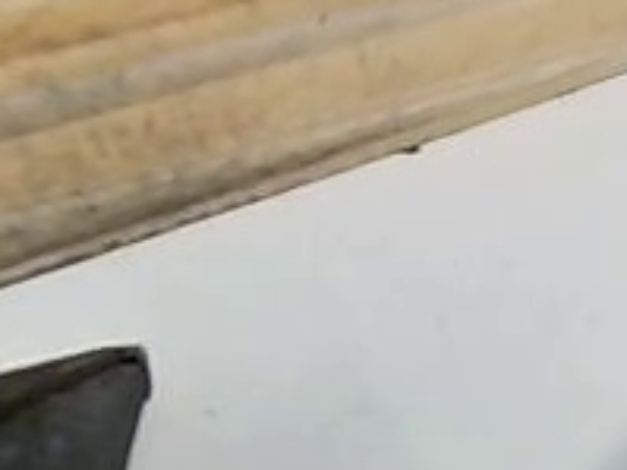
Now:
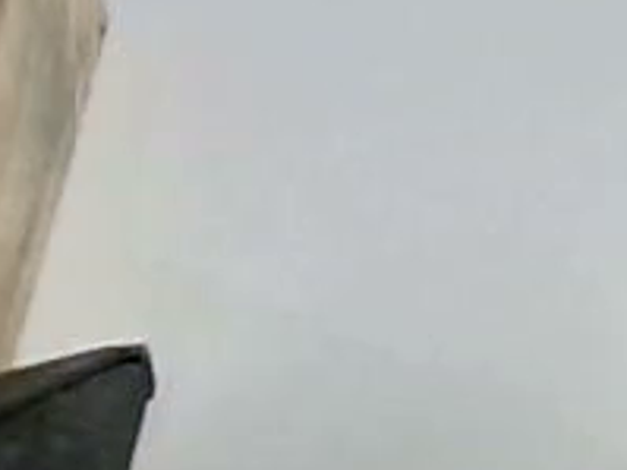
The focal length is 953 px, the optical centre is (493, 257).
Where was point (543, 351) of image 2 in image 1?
out of view
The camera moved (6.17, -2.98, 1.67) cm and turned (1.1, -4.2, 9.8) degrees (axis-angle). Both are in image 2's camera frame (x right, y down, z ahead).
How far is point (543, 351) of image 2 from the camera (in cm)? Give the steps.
Same point in image 1: out of view, so can't triangulate
Depth by eye ≈ 12.6 cm
